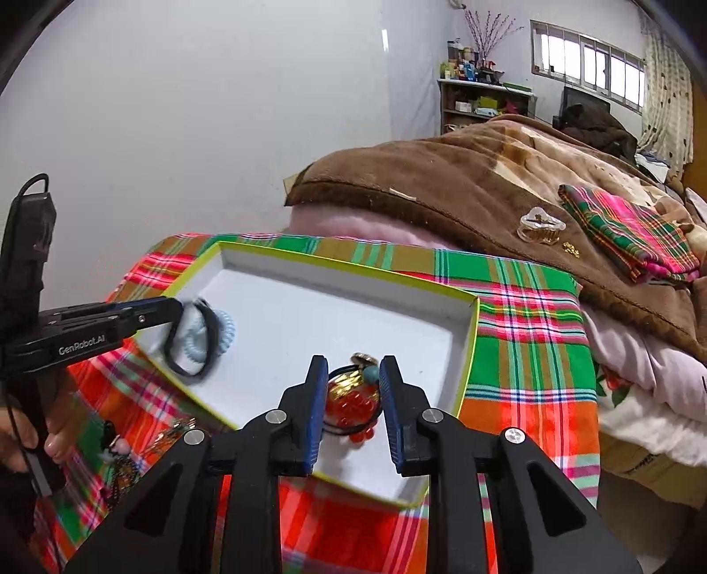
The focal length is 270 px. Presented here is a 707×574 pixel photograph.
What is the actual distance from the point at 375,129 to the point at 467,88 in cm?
104.8

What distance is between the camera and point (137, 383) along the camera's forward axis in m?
0.193

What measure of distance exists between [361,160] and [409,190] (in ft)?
0.392

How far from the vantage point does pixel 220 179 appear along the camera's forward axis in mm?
824

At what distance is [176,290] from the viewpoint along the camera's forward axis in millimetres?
244

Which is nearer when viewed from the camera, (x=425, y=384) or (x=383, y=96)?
(x=425, y=384)

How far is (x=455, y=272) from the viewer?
9.79 inches

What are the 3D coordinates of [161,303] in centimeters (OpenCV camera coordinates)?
(-14.4, 0.6, 17.0)

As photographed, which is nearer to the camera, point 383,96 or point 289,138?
point 289,138

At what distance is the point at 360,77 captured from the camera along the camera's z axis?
1.035 meters

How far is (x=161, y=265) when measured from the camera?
0.329 meters

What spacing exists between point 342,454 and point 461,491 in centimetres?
11.8

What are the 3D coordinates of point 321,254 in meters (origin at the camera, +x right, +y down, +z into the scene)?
(-0.032, -0.045, 0.287)

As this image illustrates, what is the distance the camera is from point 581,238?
13.01 inches

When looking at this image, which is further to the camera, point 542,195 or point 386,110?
point 386,110

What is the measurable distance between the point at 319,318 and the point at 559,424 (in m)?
0.209

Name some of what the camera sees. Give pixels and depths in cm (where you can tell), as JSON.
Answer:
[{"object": "red-beaded hair tie", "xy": [353, 404]}, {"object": "plaid cloth", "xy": [522, 318], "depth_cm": 20.1}, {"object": "brown blanket", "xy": [442, 186], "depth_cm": 36.8}]

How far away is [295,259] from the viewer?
0.817 feet
